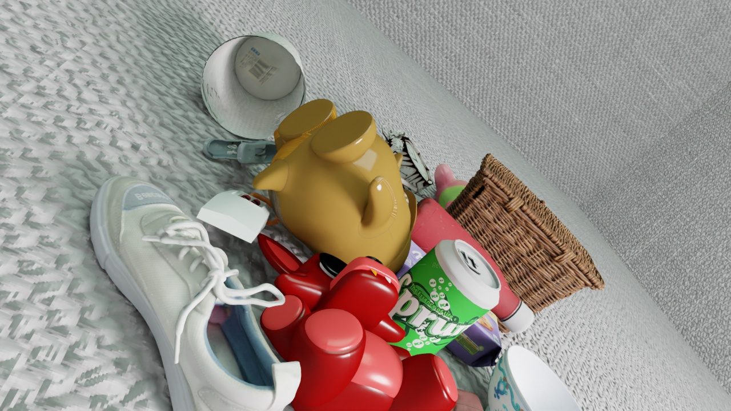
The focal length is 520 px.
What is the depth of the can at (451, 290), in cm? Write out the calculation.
Edge pixels: (391, 344), (489, 264)
Physical span parallel to the image plane ≈ 13.8 cm
Span in the image = √((489 - 391)² + (344 - 264)²) = 127 px
Distance from the camera = focal length · physical span / span in the image = 520 · 13.8 / 127 = 56.5 cm
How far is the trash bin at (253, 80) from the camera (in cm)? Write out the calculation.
Edge pixels: (253, 34), (253, 139)
Physical span parallel to the image plane ≈ 14.8 cm
Span in the image = 139 - 34 = 105 px
Distance from the camera = focal length · physical span / span in the image = 520 · 14.8 / 105 = 73.3 cm
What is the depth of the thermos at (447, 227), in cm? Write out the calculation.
Edge pixels: (417, 209), (533, 322)
Physical span parallel to the image plane ≈ 23.6 cm
Span in the image = √((533 - 417)² + (322 - 209)²) = 162 px
Distance from the camera = focal length · physical span / span in the image = 520 · 23.6 / 162 = 75.8 cm
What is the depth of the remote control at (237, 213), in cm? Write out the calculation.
Edge pixels: (209, 200), (264, 227)
Physical span parallel to the image plane ≈ 5.9 cm
Span in the image = √((264 - 209)² + (227 - 200)²) = 61 px
Distance from the camera = focal length · physical span / span in the image = 520 · 5.9 / 61 = 50.3 cm
